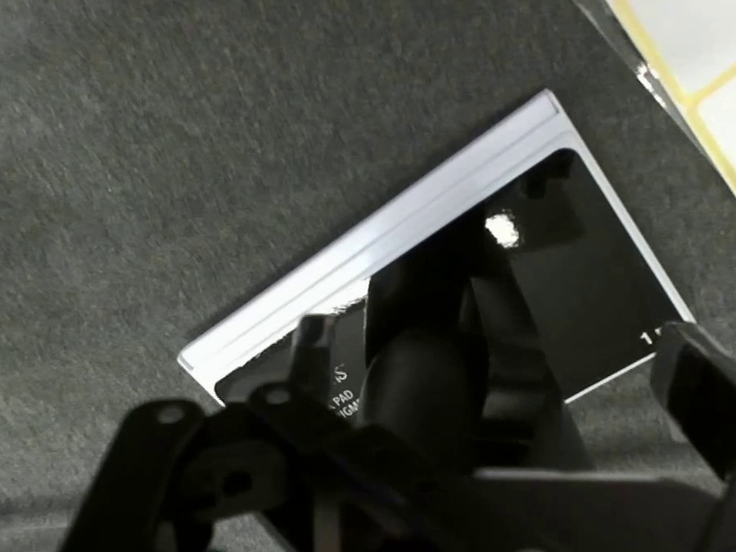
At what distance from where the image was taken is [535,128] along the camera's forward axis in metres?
0.242

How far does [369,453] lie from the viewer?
0.091 m

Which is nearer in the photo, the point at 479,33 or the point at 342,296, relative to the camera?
the point at 479,33

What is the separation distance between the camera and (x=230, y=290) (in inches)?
11.09

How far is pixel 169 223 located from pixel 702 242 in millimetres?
236

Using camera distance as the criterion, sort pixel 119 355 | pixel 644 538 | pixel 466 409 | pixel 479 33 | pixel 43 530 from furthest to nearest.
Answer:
pixel 43 530
pixel 119 355
pixel 479 33
pixel 466 409
pixel 644 538

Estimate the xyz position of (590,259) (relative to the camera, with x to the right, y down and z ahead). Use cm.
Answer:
(9.7, -0.7, 25.9)

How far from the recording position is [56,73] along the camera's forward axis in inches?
9.74

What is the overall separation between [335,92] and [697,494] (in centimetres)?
19.8

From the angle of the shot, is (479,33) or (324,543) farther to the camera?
(479,33)

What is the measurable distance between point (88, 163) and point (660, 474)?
314mm

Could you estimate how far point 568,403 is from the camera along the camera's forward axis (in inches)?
11.60

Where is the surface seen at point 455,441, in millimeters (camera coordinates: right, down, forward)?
(26, 49, 178)

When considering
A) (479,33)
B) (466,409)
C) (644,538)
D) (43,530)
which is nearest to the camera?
(644,538)

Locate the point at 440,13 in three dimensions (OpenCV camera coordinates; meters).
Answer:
(0.028, -0.101, 0.231)

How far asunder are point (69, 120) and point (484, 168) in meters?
0.173

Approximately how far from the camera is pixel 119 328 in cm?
29.3

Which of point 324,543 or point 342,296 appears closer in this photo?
point 324,543

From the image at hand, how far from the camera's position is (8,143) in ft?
0.850

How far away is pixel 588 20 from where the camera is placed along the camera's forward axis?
22.9 centimetres

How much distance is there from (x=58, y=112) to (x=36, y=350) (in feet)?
0.391

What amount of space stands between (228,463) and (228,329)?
0.587 ft

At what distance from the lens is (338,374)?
0.283 metres
